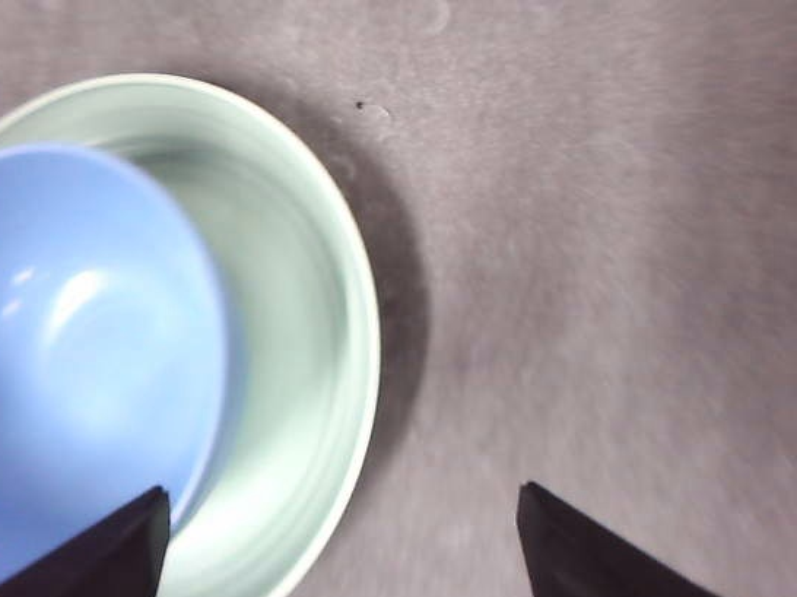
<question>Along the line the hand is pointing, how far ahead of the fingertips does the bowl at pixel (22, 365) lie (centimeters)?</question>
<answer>About 13.0 centimeters</answer>
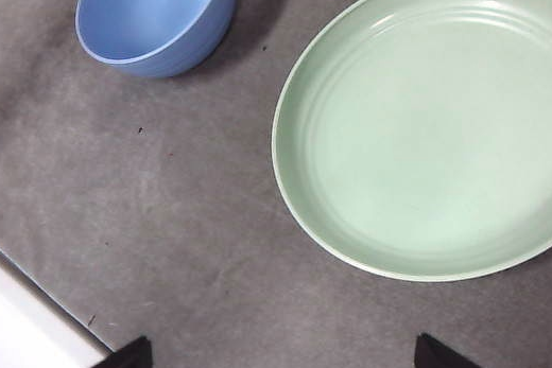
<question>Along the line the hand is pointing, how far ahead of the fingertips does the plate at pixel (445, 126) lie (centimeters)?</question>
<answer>About 20.0 centimeters</answer>
